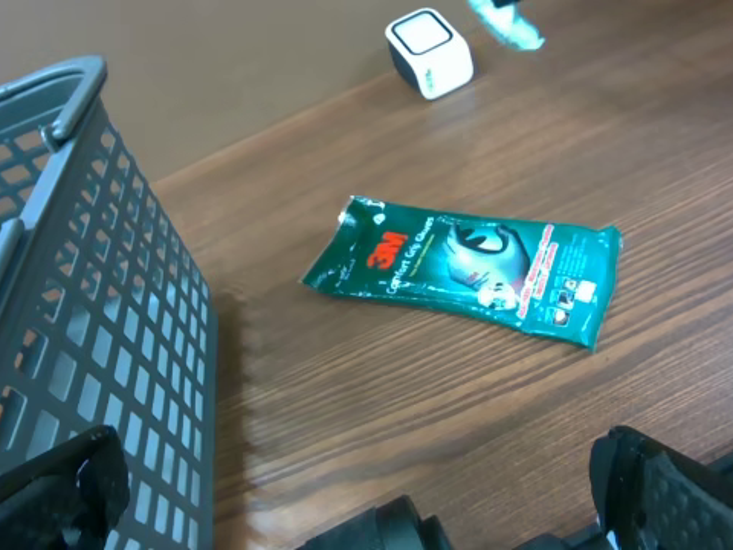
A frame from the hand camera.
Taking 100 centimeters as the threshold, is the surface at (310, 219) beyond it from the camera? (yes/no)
no
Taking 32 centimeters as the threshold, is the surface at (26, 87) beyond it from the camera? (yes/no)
yes
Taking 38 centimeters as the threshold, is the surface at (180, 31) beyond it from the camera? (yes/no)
yes
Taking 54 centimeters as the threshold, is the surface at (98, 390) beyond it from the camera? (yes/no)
no
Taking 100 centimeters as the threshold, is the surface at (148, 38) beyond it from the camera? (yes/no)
no
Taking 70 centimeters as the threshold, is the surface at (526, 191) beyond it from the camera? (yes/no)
no
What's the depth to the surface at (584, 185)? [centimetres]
approx. 53.1 centimeters
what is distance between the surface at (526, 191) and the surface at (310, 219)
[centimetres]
approx. 26.5 centimeters
